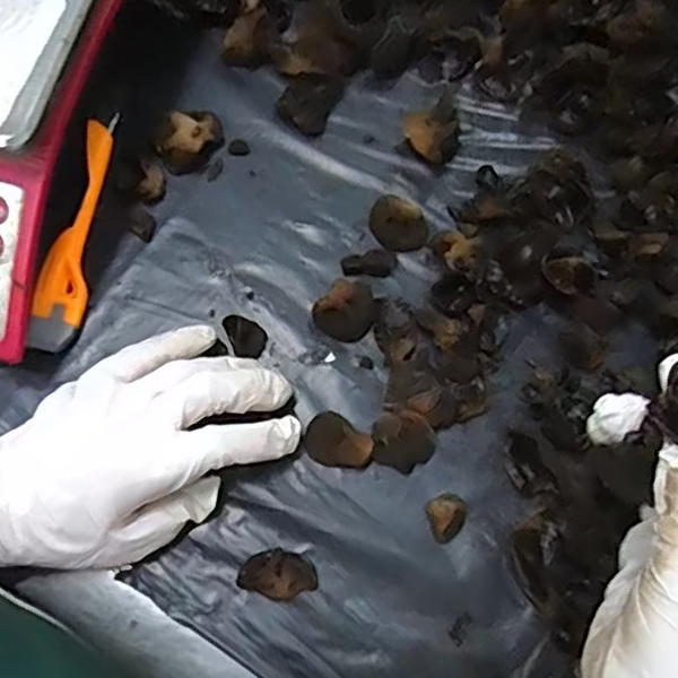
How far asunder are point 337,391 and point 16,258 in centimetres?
18.0

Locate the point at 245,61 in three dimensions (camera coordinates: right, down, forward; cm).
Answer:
(-5.9, -17.5, 44.7)

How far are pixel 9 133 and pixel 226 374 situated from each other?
0.485ft

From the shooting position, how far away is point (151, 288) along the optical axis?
0.41 m

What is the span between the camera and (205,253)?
42.1 cm

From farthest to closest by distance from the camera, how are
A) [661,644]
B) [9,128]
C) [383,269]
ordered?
[383,269]
[9,128]
[661,644]

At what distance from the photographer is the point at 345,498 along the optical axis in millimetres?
384

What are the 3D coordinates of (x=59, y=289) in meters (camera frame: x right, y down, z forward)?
(-0.155, -0.027, 0.394)

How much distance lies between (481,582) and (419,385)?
0.11 meters

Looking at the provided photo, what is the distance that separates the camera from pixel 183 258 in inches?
16.47

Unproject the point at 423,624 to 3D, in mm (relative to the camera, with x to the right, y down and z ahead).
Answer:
(44, 148, 367)

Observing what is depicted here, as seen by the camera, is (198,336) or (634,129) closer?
(198,336)

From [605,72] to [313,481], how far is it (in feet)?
1.00

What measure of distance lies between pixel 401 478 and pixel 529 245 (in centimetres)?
14.8

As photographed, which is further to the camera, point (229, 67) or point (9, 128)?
point (229, 67)

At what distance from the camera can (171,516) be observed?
1.165 ft

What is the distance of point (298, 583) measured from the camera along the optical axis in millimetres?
366

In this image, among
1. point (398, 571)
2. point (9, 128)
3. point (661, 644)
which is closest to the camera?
point (661, 644)

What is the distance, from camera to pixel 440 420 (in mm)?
384

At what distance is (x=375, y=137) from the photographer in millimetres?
447

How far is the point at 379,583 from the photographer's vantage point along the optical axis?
0.37 meters

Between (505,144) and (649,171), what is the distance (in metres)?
0.09

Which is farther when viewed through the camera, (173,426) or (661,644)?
(173,426)
